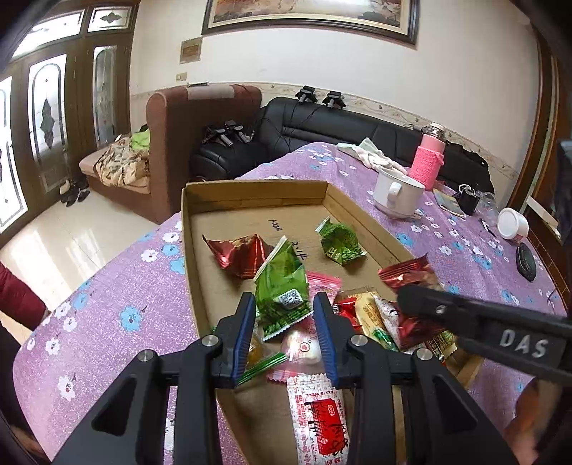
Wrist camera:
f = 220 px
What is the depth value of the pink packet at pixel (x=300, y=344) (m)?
0.134 m.
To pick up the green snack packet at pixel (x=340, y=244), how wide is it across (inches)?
1.4 in.
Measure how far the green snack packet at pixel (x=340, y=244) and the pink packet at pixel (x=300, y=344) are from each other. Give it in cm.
12.0 cm.
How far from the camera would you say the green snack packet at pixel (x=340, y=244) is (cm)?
22.4 cm.
